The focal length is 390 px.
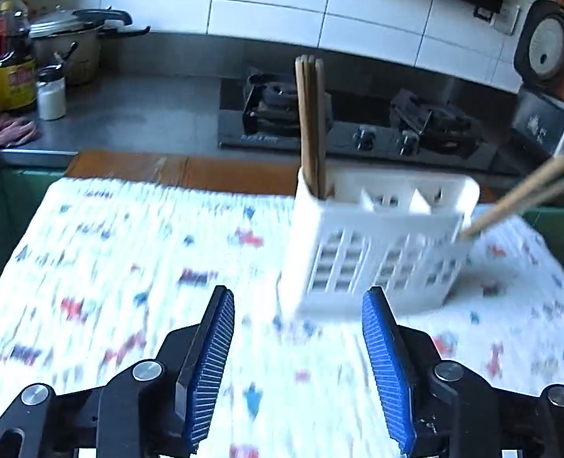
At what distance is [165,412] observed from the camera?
0.07m

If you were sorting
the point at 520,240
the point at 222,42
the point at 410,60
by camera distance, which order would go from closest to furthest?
the point at 520,240 < the point at 222,42 < the point at 410,60

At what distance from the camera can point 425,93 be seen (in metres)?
1.14

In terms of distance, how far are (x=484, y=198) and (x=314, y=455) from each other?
59.2cm

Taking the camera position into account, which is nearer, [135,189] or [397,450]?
[397,450]

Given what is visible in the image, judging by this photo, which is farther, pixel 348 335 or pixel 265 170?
pixel 265 170

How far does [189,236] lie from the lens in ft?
1.52

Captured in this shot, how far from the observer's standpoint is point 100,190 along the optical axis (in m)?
0.51

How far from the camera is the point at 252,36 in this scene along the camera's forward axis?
1008 mm

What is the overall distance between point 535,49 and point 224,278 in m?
1.16

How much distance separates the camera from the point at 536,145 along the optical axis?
92.7cm

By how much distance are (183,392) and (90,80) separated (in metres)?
1.02

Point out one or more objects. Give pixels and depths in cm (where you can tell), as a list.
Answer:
- white slotted utensil holder (376,243): 33.0 cm
- patterned cloth (119,296): 36.9 cm
- rice cooker (546,95): 91.5 cm
- gas hob (358,120)

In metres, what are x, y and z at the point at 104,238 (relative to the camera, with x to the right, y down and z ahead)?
(-0.214, 0.014, 0.434)

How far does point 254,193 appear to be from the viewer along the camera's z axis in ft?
1.85

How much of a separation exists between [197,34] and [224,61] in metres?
0.11

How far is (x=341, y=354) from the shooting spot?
356mm

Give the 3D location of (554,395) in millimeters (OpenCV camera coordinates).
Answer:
(58, 38, 63)
